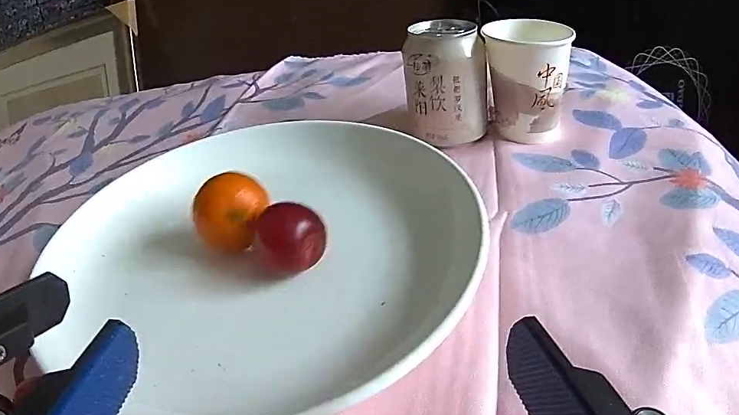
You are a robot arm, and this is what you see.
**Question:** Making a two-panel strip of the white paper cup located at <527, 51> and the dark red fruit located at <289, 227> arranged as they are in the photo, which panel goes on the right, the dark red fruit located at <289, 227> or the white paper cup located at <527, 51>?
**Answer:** the white paper cup

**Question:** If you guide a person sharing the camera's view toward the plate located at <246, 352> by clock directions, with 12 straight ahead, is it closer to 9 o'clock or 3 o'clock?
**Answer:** 9 o'clock

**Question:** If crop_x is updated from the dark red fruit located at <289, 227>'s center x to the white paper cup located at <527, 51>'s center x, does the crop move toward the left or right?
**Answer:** right

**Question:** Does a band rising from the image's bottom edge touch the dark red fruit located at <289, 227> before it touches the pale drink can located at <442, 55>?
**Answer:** yes

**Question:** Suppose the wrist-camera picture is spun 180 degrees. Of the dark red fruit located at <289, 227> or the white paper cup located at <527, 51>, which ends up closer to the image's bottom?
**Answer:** the white paper cup

